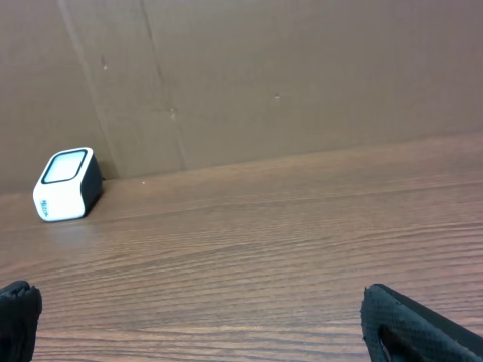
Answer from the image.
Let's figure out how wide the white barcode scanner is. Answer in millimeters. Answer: 118
